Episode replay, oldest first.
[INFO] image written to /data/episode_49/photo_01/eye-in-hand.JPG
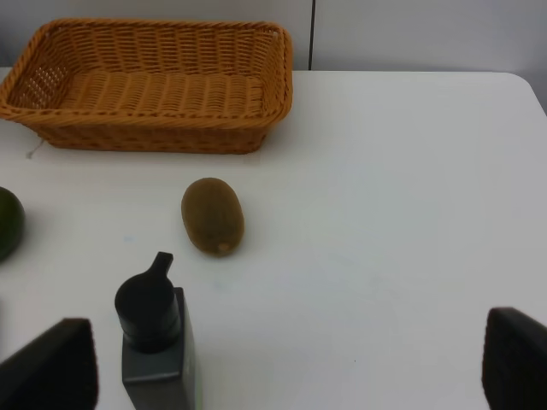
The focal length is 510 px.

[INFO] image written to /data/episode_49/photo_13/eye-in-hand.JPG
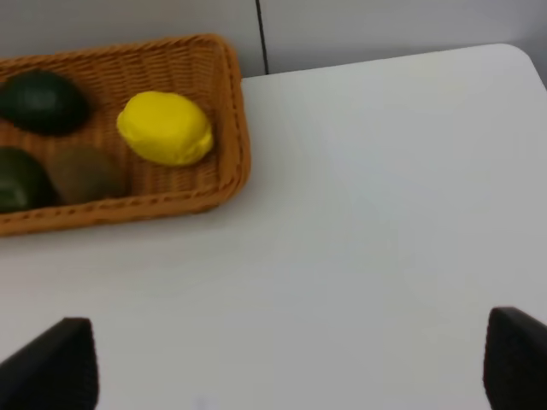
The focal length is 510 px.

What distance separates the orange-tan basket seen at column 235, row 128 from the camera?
approximately 44.4 cm
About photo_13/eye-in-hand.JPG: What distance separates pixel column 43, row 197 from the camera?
approximately 44.9 cm
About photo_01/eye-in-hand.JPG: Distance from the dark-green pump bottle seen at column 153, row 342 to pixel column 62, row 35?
approximately 48.6 cm
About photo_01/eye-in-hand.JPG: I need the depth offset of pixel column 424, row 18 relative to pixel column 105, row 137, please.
approximately 9.5 cm
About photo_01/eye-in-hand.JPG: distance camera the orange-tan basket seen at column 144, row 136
approximately 53.2 cm
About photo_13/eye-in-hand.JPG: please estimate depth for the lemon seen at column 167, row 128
approximately 44.1 cm
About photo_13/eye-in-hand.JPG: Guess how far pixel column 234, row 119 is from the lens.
approximately 45.0 cm
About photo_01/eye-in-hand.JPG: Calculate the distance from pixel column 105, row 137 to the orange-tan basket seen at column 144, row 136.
approximately 4.3 cm
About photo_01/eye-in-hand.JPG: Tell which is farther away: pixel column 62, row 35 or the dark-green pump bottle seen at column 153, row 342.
pixel column 62, row 35
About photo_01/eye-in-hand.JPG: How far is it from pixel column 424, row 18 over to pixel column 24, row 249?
approximately 51.8 cm
